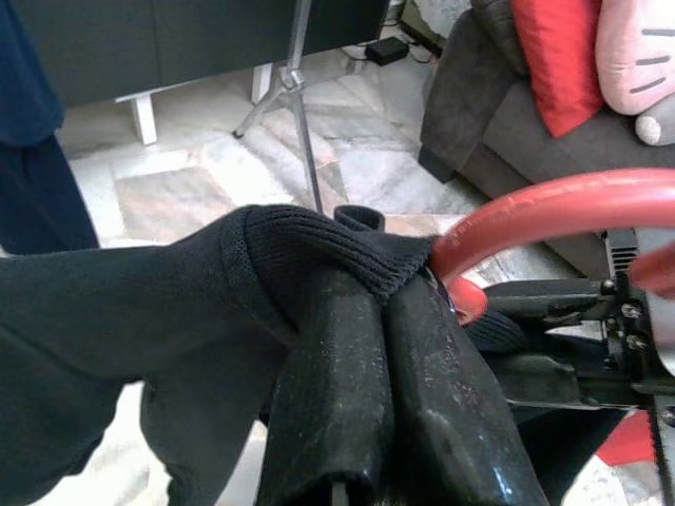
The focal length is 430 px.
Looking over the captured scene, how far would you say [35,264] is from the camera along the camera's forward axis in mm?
161

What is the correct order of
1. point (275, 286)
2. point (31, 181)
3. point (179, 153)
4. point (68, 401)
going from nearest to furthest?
point (275, 286)
point (68, 401)
point (31, 181)
point (179, 153)

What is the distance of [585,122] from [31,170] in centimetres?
110.3

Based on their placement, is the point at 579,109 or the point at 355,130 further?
the point at 355,130

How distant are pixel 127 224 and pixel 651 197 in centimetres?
108.8

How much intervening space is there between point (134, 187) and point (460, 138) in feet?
2.944

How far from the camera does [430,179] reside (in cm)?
136.1

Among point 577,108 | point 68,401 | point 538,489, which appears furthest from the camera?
point 577,108

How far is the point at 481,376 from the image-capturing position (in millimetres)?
60

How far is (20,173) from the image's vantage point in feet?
1.994

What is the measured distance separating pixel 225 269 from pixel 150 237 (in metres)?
0.986

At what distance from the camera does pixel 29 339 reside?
158 mm

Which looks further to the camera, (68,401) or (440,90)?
(440,90)

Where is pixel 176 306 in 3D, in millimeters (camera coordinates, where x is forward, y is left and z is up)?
(119, 47, -16)

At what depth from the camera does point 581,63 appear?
0.927 m

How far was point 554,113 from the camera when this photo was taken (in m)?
0.987

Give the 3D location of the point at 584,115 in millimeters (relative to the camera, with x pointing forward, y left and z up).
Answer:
(977, -558, 314)

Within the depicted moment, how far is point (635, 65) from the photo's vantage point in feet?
2.856

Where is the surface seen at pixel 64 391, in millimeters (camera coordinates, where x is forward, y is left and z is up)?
(172, 115, -58)

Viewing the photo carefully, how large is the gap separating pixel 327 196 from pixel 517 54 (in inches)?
23.25

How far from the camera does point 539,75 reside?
96.6cm

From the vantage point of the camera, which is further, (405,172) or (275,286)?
(405,172)
